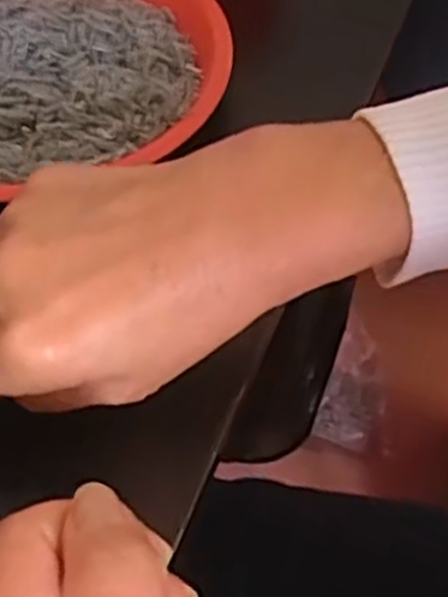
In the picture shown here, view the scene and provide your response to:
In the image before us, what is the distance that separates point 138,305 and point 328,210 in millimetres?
65

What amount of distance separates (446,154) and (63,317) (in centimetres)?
12.7

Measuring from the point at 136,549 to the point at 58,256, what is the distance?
0.287 feet

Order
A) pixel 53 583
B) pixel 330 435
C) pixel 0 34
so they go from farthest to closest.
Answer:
pixel 330 435 > pixel 0 34 > pixel 53 583

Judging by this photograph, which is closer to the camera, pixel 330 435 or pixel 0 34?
pixel 0 34

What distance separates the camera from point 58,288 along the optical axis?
0.795ft

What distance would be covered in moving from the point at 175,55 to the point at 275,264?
168mm

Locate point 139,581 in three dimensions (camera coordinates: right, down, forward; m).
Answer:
(-0.019, 0.065, 0.200)

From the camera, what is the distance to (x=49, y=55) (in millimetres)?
393

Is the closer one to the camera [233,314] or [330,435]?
[233,314]

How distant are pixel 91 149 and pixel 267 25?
23.3cm

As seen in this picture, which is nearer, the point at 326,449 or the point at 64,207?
the point at 64,207

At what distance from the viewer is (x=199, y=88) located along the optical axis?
37.0 cm

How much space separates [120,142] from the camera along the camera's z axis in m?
0.357

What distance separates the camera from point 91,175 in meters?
0.273

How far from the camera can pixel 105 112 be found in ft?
1.207

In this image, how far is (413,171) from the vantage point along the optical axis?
0.836ft

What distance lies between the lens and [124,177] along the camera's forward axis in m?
0.269

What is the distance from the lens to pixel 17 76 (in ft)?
1.270

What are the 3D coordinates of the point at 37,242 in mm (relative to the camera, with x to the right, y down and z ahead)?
(-56, -17, 249)

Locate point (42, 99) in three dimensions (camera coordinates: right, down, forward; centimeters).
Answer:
(-8.4, -9.2, 37.6)

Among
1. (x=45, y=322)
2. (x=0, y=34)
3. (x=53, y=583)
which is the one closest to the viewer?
(x=53, y=583)
